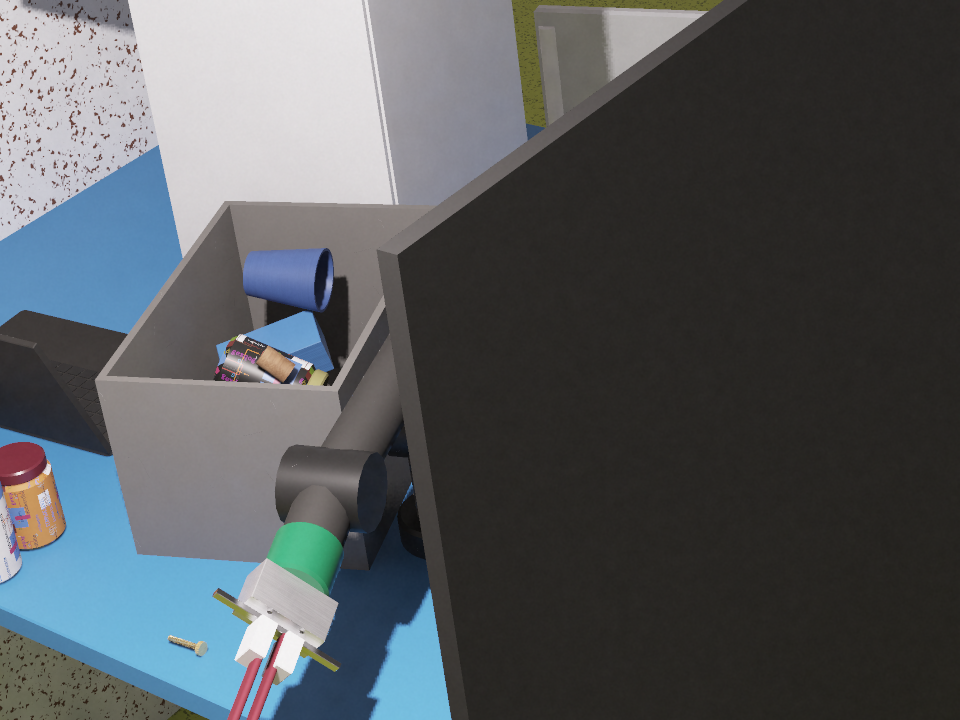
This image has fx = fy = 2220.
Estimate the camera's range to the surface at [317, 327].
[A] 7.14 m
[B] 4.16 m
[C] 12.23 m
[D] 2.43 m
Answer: [D]
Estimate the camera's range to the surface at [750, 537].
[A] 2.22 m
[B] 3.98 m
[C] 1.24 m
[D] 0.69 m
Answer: [A]
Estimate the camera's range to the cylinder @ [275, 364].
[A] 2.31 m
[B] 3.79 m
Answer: [A]
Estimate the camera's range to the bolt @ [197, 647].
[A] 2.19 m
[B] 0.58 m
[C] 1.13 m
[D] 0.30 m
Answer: [A]
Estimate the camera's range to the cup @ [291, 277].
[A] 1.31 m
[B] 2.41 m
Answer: [B]
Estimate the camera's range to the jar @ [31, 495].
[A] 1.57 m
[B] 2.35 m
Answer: [B]
